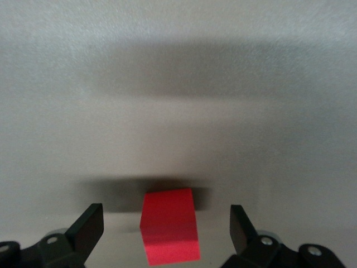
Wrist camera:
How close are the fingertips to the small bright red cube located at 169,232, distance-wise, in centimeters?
2.8 centimeters
